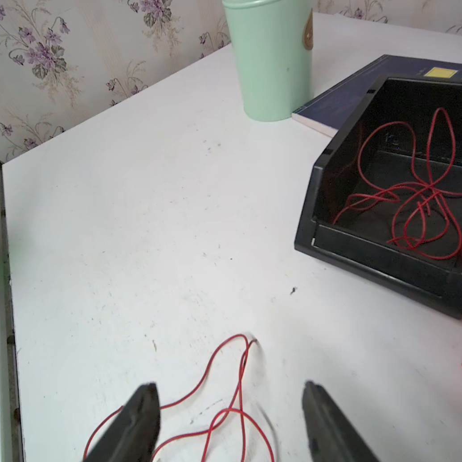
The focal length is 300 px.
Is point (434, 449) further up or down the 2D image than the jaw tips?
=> Down
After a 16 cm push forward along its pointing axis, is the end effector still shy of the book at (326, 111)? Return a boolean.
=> True
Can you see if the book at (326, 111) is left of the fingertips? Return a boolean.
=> False
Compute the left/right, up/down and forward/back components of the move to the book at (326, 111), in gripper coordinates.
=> Right: 13.1 cm, up: 4.1 cm, forward: 35.6 cm
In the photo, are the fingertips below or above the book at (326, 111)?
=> Below
